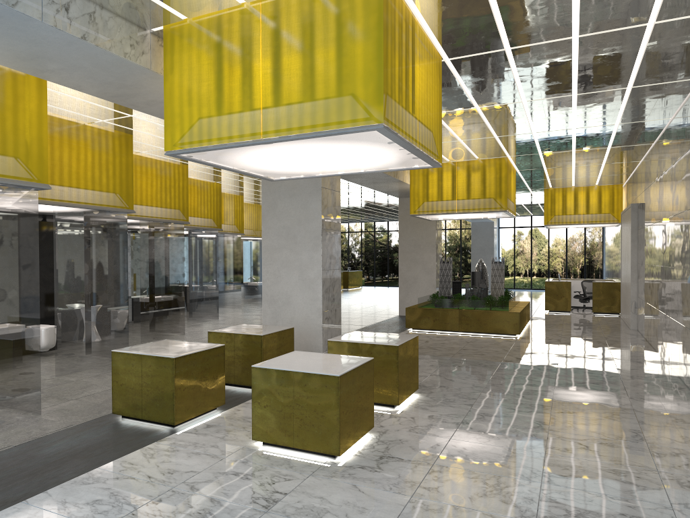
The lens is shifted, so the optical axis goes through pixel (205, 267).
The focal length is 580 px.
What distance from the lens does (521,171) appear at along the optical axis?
21.9 metres

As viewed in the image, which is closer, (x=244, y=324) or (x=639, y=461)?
(x=639, y=461)

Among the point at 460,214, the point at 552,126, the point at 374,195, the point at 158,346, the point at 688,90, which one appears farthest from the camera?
the point at 374,195

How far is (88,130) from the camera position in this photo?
13683 millimetres

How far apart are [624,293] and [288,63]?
23465mm

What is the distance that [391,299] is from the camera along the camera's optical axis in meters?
36.6

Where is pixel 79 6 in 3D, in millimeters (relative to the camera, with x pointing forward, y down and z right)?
(7053, -3202, -1526)

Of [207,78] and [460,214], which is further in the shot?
[460,214]

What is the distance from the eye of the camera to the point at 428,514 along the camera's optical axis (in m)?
5.96

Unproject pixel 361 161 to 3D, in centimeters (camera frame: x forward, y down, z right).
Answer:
(889, -164, 242)

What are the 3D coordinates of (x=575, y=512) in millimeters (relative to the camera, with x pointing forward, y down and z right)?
(5986, 2550, 3847)

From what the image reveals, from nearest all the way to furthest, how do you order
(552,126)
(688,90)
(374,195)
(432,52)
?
(432,52), (688,90), (552,126), (374,195)

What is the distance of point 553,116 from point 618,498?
983 centimetres

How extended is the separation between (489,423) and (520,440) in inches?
32.3

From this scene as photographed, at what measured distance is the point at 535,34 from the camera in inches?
329

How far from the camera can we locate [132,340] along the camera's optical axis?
733 inches

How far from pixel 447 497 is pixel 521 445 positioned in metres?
2.49

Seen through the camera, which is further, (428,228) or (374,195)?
(374,195)

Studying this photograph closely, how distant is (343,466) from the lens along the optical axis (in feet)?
24.1

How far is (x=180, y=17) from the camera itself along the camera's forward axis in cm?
775

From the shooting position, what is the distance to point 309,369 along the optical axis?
781 centimetres

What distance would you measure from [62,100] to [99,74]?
362 centimetres

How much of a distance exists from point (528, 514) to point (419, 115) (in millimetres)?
5088
